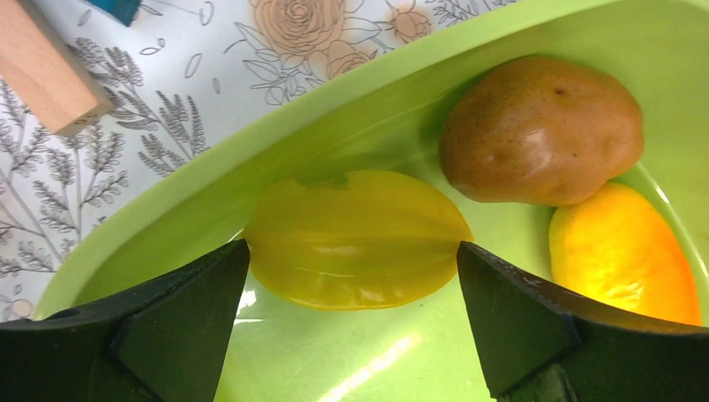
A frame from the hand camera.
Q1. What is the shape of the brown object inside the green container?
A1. It is a rounded, slightly lumpy oval.

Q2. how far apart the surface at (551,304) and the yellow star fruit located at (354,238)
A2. The distance from the surface at (551,304) to the yellow star fruit located at (354,238) is 7.3 cm.

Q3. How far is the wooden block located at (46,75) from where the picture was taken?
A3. The distance from the camera to the wooden block located at (46,75) comes out to 14.7 cm.

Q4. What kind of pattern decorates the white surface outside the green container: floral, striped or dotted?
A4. Floral

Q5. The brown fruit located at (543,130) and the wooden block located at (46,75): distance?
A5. The direct distance between the brown fruit located at (543,130) and the wooden block located at (46,75) works out to 20.4 cm.

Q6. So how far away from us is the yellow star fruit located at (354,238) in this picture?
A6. The range from the camera to the yellow star fruit located at (354,238) is 13.8 cm.

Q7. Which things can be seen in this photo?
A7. A green container holds a yellow ridged fruit, a brown potato-like object and a yellow-orange fruit, with a wooden block and part of a teal object outside it and two dark gripper fingers in front.

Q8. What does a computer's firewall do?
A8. It monitors network traffic and blocks connections that its rules don't allow.

